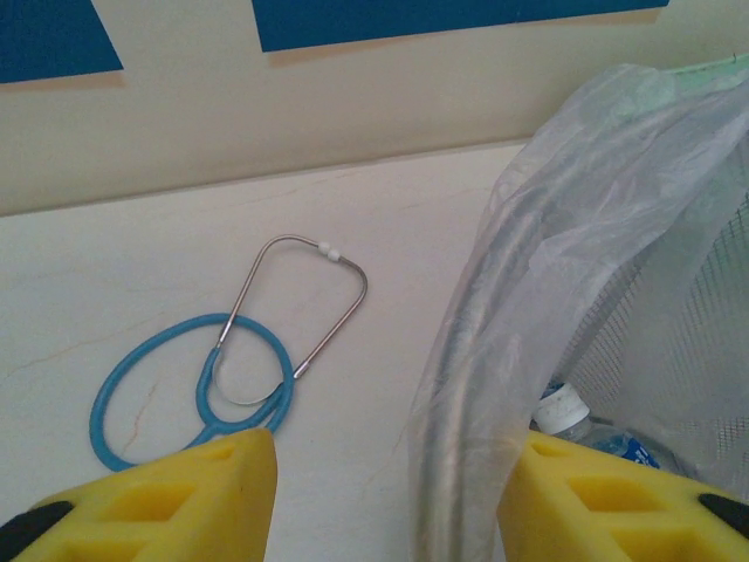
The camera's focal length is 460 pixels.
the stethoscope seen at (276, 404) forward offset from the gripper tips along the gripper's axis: 217 millimeters
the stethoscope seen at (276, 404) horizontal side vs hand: left
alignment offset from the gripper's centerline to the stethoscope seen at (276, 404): 81 millimeters to the left and 176 millimeters down
